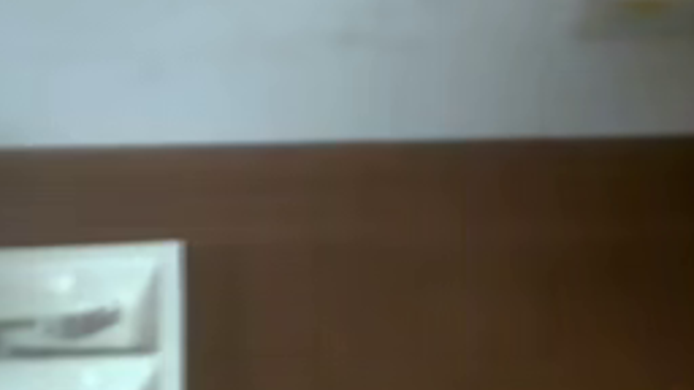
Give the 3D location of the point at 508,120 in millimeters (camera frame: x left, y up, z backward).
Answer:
(-162, 79, -948)

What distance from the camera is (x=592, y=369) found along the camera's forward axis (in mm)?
769

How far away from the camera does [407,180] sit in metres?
0.92

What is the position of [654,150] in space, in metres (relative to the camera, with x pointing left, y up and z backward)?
(-0.311, 0.049, -0.970)

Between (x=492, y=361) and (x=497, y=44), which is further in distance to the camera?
(x=497, y=44)

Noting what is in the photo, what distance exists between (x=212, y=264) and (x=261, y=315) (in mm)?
74

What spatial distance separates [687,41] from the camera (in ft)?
2.95

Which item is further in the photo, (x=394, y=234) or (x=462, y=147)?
(x=462, y=147)

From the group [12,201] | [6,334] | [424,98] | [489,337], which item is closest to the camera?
[6,334]

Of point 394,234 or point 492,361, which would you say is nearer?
point 492,361

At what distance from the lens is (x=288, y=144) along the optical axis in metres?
0.94

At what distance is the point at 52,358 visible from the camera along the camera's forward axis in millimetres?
679

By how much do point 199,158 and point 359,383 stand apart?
31.0 cm

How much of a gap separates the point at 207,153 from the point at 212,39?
13.7 centimetres

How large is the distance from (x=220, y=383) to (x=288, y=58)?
0.32 m

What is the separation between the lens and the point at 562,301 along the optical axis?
0.82 metres

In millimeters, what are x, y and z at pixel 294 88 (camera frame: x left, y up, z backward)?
(56, 109, -892)

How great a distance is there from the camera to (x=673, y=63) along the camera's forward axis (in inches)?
36.10

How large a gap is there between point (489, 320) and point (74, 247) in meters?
0.36

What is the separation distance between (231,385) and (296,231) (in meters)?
0.18

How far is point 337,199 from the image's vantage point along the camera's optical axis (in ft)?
2.92

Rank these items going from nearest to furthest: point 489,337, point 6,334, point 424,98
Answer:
1. point 6,334
2. point 489,337
3. point 424,98

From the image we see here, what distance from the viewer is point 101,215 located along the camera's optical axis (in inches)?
33.45
